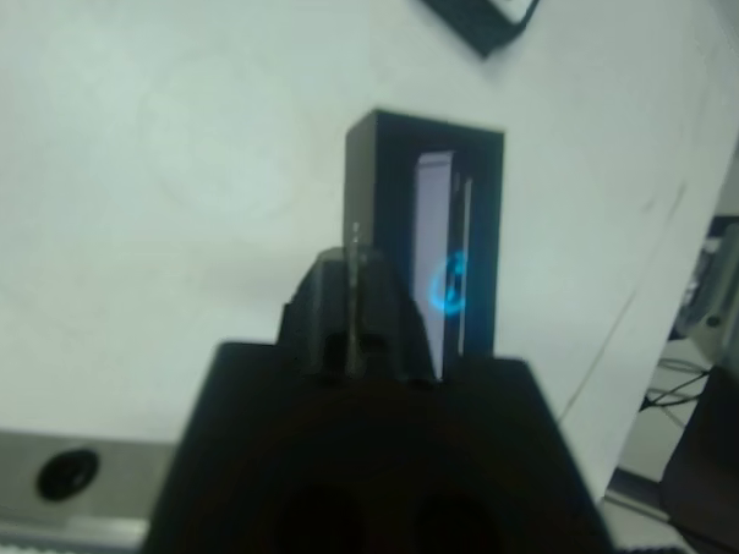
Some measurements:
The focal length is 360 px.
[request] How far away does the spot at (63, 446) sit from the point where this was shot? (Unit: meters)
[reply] 0.044 meters
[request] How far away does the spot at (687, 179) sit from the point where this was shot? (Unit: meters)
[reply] 0.276 meters
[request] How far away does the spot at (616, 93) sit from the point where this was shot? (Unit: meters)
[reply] 0.235 meters
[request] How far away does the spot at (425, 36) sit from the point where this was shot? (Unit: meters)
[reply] 0.173 meters
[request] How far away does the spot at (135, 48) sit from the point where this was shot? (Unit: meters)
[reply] 0.122 meters
